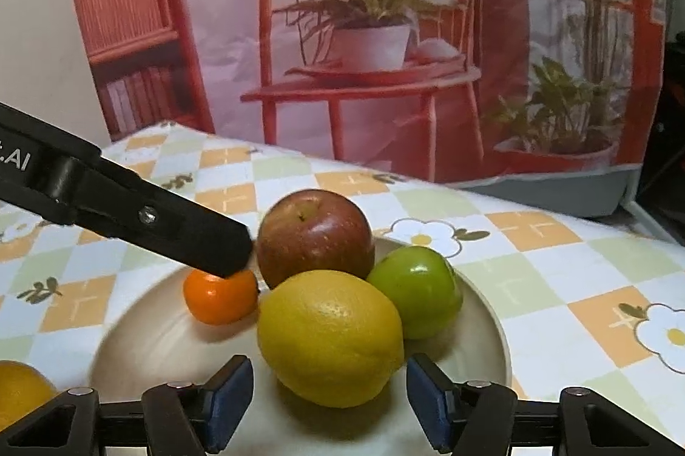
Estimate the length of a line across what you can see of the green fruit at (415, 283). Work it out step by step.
Physical span ≈ 4.3 cm
Edge pixels: (394, 250), (444, 328)
Apparent span = √((444 − 394)² + (328 − 250)²) = 93 px
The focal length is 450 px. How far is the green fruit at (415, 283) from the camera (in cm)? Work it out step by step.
Depth = focal length × physical span ÷ apparent span = 450 × 4.3 ÷ 93 = 20.8 cm
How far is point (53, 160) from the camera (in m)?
0.085
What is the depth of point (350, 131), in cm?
86.2
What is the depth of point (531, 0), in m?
0.729
